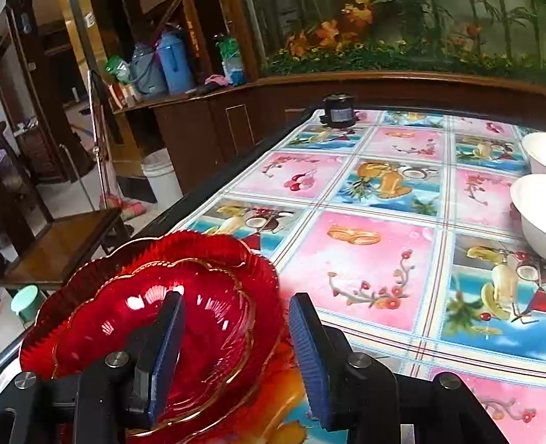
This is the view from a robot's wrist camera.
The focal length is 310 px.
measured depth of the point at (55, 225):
107 cm
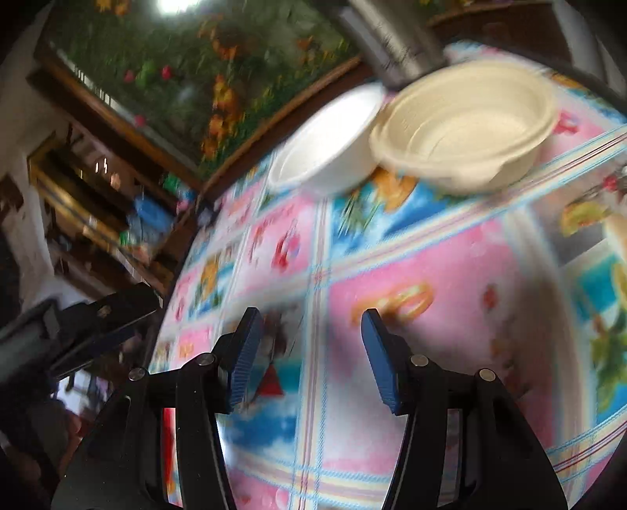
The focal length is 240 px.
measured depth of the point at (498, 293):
9 cm
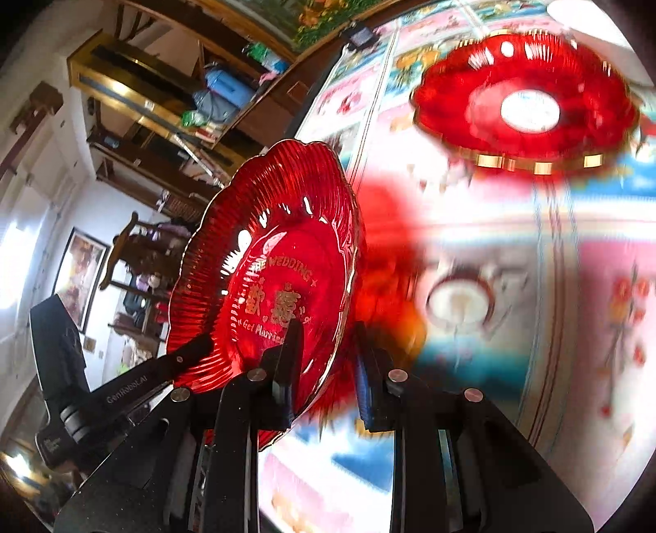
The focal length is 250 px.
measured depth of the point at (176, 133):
165 cm
